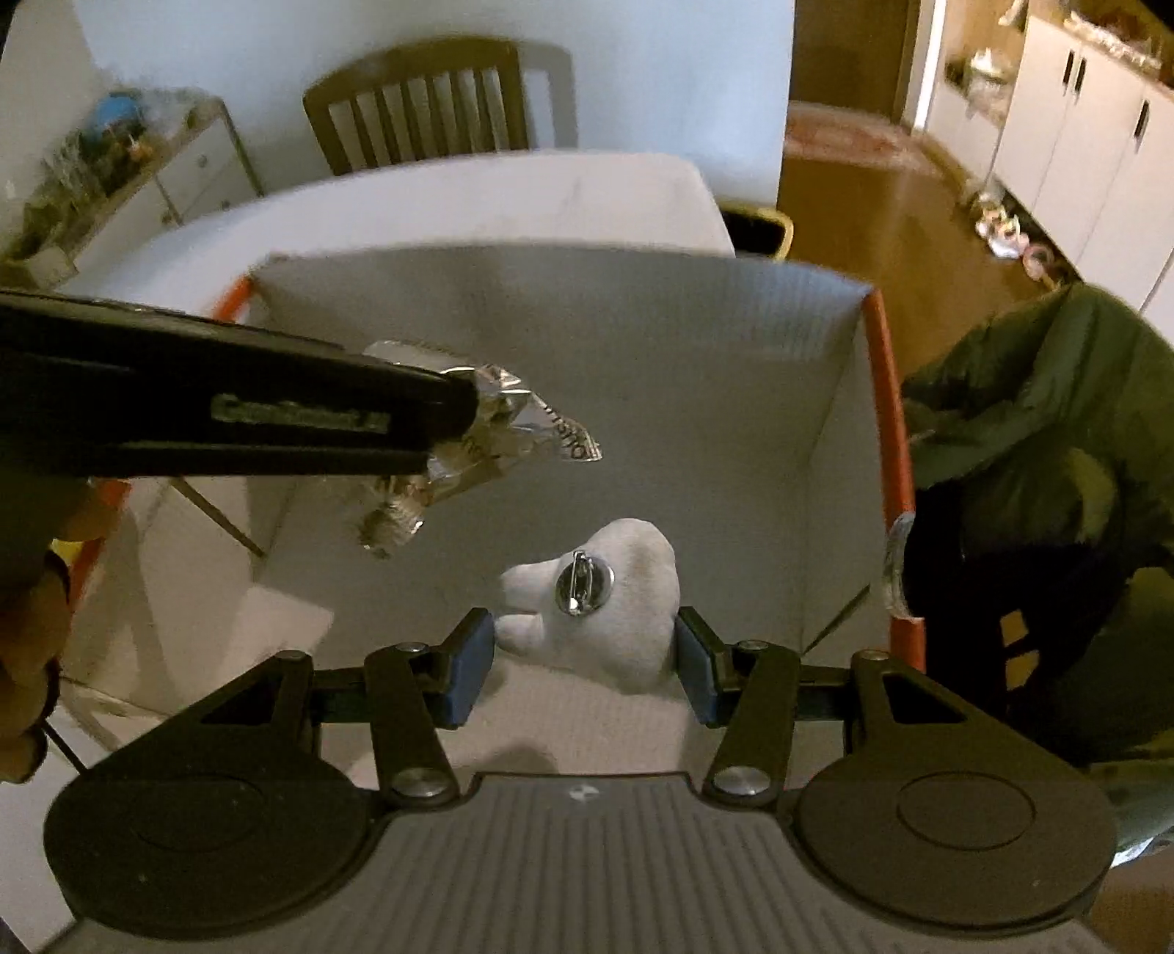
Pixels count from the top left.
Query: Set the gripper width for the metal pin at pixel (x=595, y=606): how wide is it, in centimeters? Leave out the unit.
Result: 1.3
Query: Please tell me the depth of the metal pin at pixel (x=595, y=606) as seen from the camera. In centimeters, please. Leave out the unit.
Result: 12.3
